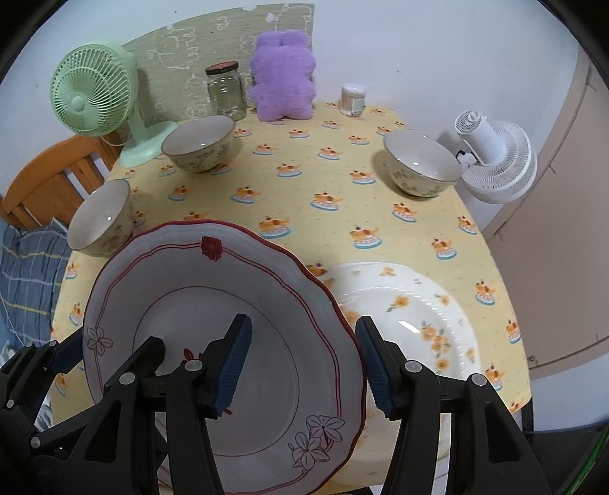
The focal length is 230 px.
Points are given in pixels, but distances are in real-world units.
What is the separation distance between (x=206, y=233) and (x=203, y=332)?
60 mm

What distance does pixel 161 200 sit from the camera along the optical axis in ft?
1.070

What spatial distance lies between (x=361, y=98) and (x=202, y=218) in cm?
42.5

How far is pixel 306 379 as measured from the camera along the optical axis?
111 millimetres

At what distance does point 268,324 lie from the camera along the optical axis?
4.86 inches

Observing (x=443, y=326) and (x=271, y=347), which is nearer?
(x=271, y=347)

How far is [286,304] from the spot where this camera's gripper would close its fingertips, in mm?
24

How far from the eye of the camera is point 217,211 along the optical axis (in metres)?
0.309

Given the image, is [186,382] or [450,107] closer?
[186,382]

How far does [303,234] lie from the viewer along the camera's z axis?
28.9cm

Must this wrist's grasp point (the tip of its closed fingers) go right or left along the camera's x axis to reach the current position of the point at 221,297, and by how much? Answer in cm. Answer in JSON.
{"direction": "left", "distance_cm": 4.8}

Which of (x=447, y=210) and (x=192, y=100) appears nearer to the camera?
(x=447, y=210)

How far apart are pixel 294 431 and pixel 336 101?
2.152ft

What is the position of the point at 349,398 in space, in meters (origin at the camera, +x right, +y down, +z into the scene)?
(0.021, 0.063, 0.093)

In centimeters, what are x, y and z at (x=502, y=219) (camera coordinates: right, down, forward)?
(106.2, -22.3, 89.9)

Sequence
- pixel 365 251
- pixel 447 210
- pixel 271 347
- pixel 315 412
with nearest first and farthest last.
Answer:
pixel 315 412 < pixel 271 347 < pixel 365 251 < pixel 447 210

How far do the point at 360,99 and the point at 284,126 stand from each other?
0.188m

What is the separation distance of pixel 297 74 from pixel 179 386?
0.513 meters

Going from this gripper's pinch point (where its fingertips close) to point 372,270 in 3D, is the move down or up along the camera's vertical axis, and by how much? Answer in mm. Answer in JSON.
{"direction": "up", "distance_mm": 27}

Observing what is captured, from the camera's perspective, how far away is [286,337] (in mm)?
119

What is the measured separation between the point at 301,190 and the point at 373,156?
0.161m

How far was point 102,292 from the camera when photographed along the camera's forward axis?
0.105 m

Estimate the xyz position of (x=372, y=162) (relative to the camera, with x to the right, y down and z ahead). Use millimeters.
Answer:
(121, -169, 368)

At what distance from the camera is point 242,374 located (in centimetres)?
12.1

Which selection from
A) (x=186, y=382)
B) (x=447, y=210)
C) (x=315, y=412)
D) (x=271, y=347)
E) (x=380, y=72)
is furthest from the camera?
(x=380, y=72)

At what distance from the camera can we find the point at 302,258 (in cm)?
27.2

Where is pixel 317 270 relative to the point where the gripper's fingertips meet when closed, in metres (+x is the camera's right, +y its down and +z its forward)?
(0.015, -0.026, 0.135)
